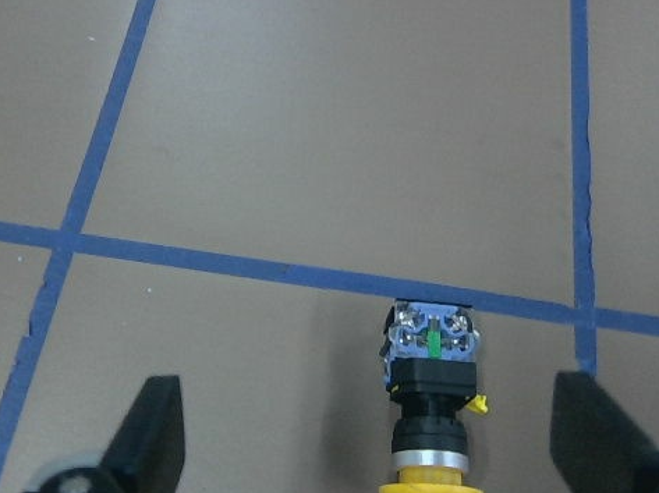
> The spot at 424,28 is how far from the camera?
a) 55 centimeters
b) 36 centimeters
b) 36 centimeters
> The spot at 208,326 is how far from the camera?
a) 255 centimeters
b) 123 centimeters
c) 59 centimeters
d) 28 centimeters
d) 28 centimeters
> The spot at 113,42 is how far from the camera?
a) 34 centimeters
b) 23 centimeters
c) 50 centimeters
a) 34 centimeters
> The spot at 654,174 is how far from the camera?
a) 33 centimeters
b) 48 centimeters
a) 33 centimeters
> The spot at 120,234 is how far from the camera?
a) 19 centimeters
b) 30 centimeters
b) 30 centimeters
